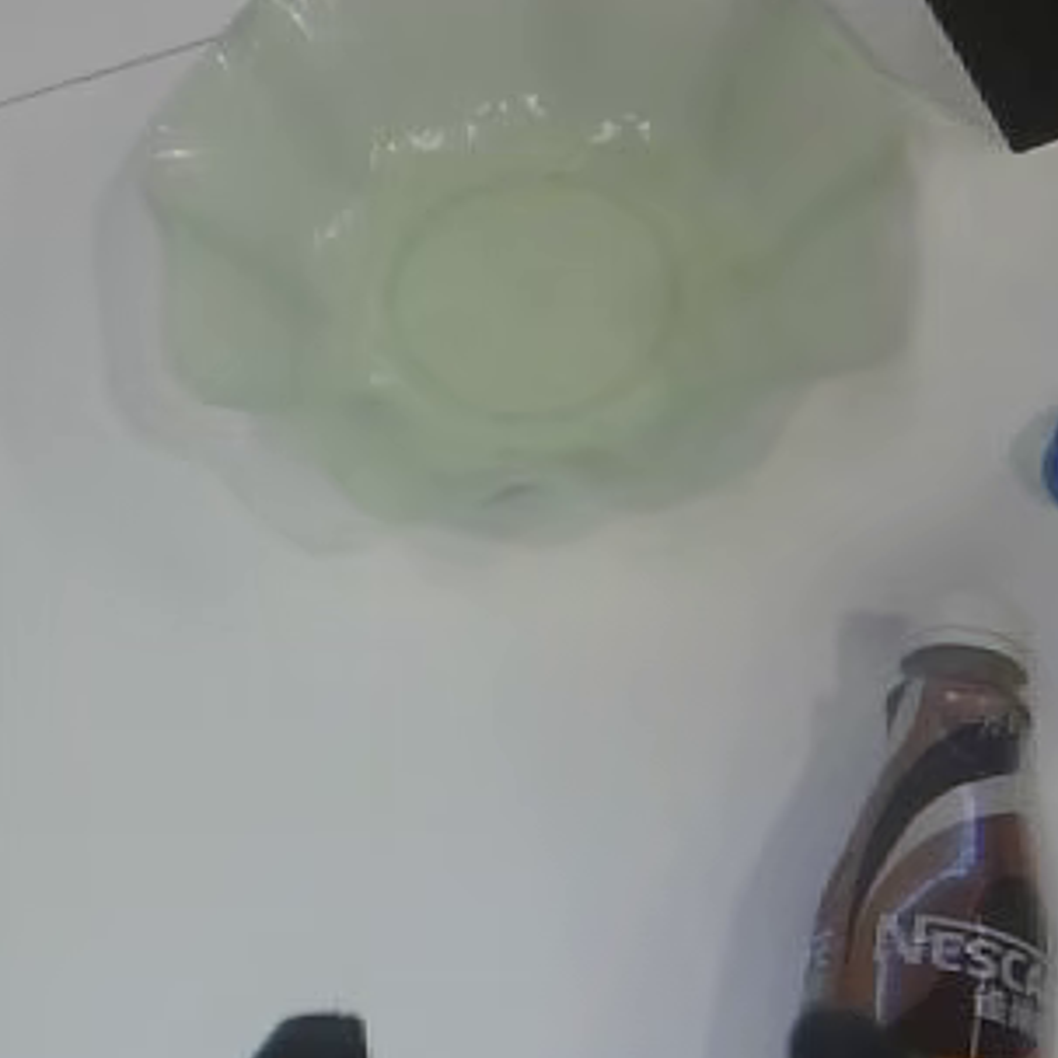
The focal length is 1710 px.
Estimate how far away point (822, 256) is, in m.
0.508
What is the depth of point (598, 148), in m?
0.555
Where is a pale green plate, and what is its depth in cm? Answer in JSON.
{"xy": [525, 183], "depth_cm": 55.5}
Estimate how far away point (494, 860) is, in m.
0.474
